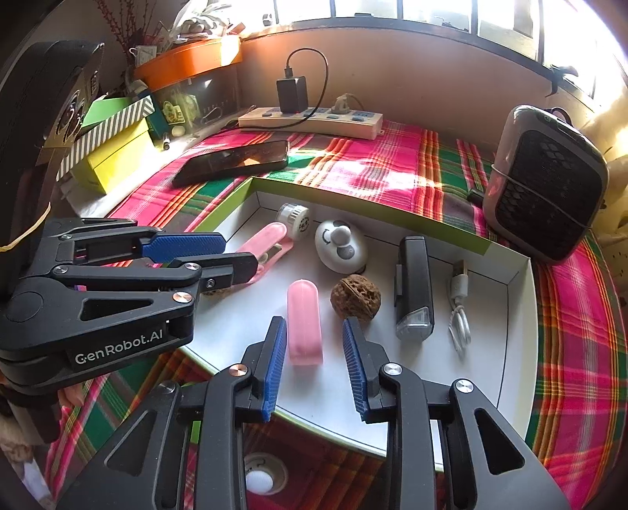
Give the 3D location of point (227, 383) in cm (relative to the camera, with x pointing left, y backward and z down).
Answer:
(2.8, -6.9, 4.0)

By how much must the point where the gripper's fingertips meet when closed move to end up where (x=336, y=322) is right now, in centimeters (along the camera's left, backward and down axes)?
(-1.4, -1.9, 0.1)

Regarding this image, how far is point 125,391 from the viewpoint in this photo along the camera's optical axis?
11.9 cm

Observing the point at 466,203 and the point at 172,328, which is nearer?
the point at 172,328

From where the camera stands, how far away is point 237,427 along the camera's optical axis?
5.9cm

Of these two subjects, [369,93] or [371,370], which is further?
[369,93]

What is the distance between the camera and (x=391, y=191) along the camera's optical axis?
0.23 meters

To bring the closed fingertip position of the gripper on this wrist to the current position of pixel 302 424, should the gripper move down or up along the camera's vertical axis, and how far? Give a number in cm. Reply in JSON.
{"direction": "down", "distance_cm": 2.9}

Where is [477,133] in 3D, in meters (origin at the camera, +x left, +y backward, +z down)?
(-0.312, -0.327, -0.244)

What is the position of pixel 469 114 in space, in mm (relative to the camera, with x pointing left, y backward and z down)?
(-291, -312, -274)

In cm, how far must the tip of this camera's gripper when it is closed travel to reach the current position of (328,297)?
3.5

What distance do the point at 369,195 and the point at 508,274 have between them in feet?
0.49

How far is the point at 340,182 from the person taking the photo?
9.66 inches

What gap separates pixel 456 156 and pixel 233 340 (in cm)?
37.4

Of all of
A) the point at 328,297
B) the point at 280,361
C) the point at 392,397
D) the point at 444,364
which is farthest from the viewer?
the point at 328,297

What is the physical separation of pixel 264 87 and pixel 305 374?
0.61 m

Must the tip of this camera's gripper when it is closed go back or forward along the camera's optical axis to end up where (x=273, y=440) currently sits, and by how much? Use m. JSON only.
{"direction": "back", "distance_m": 0.024}

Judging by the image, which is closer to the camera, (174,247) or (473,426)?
(473,426)

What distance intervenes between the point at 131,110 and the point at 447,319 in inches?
20.55

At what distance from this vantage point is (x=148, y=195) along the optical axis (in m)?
0.28

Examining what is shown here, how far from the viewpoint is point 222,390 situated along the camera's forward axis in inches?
2.57

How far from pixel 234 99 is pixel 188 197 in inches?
15.93

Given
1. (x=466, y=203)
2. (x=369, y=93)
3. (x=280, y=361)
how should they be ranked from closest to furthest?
(x=280, y=361)
(x=466, y=203)
(x=369, y=93)

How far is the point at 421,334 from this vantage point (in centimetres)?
12.2

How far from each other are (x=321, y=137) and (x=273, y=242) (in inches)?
9.77

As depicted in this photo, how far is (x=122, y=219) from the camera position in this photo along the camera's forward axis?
125 mm

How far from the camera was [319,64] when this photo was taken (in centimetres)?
38.2
